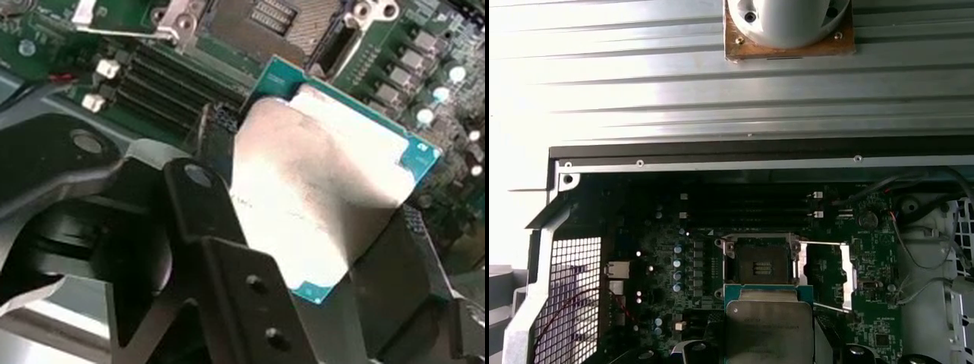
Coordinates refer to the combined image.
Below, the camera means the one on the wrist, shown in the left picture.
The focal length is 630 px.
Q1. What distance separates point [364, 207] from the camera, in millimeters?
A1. approx. 150 mm

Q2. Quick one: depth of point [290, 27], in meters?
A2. approx. 0.304 m

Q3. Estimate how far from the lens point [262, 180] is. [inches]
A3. approx. 5.7 in

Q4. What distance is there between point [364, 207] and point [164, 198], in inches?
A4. approx. 2.4 in

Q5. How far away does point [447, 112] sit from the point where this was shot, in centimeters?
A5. approx. 32.6 cm

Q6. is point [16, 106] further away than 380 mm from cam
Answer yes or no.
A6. no

